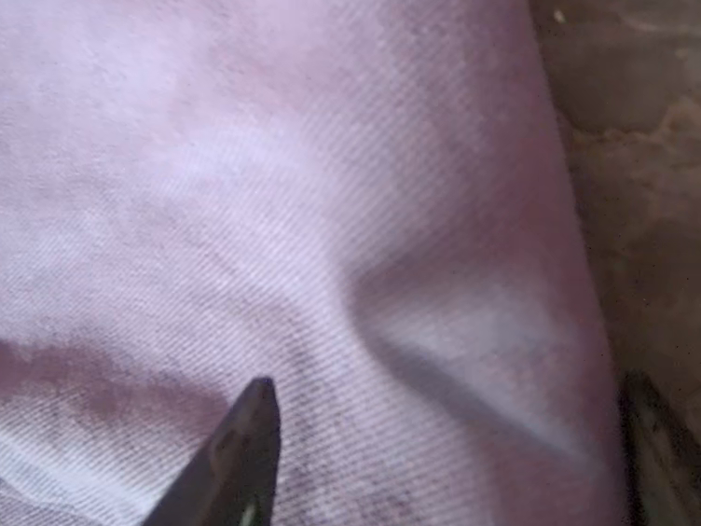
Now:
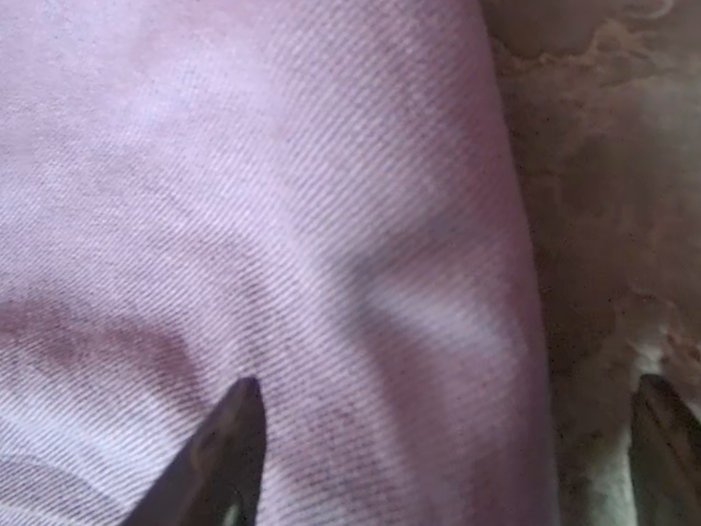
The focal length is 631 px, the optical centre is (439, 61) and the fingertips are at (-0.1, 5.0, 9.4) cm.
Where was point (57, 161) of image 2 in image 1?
[96, 209]
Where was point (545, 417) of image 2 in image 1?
[610, 520]
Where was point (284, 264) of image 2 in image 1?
[335, 336]
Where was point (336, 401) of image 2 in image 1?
[391, 488]
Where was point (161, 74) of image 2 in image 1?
[202, 138]
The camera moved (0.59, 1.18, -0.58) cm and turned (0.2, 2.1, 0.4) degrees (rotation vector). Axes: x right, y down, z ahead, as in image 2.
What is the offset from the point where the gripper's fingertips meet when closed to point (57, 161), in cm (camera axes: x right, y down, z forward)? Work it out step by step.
Same point in image 1: (96, 209)
Lens distortion: small
Without the rotation = (96, 209) rotated by (-0.2, -2.1, -0.4) degrees = (66, 217)
Shift in y = 217 - 161 = 56 px
Pixels from centre = 217 - 61 = 156 px
Depth = (focal length * move down - pixels from centre * move ahead) / shift = (631 * 1.18 - 156 * (-0.58)) / 56 = (744.58 - (-90.48)) / 56 = 835.06 / 56 = 14.9 cm
Right of the camera: about -9.0 cm
Down from the camera: about 2.2 cm
Offset = (right, down, depth) - fingertips = (-9.0, 2.2, 14.9) - (-0.1, 5.0, 9.4) = (-8.9, -2.8, 5.5) cm
Between the fingers? no
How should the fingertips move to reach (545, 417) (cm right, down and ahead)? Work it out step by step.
Same point in image 1: (610, 520)
Lens distortion: small
Without the rotation = (610, 520) rotated by (-0.2, -2.1, -0.4) degrees = (589, 518)
Shift in y = 518 - 417 = 101 px
Pixels from centre = 518 - 61 = 457 px
Depth = (focal length * move down - pixels from centre * move ahead) / shift = (631 * 1.18 - 457 * (-0.58)) / 101 = (744.58 - (-265.06)) / 101 = 1009.64 / 101 = 10.0 cm
Right of the camera: about 1.7 cm
Down from the camera: about 5.3 cm
Offset = (right, down, depth) - fingertips = (1.7, 5.3, 10.0) - (-0.1, 5.0, 9.4) = (1.8, 0.3, 0.6) cm
Between the fingers? yes
